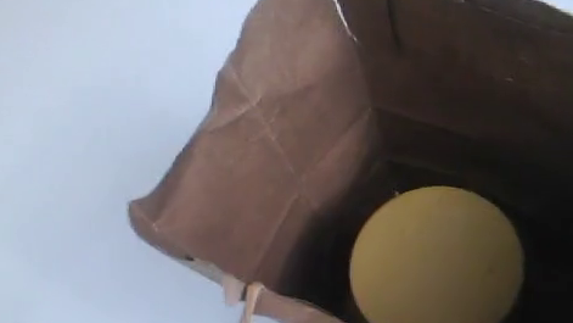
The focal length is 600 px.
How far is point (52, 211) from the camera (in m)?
0.576
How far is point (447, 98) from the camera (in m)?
0.315
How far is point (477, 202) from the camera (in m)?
0.316
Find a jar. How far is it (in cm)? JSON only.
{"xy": [437, 285], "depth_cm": 30.6}
